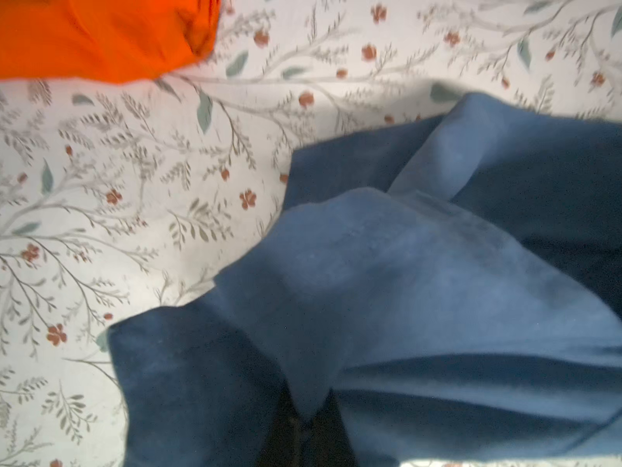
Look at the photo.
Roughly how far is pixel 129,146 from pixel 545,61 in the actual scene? about 402 millimetres
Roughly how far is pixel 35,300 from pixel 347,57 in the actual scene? about 361 millimetres
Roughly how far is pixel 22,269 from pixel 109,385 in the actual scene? about 131 millimetres
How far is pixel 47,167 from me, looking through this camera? about 244 millimetres
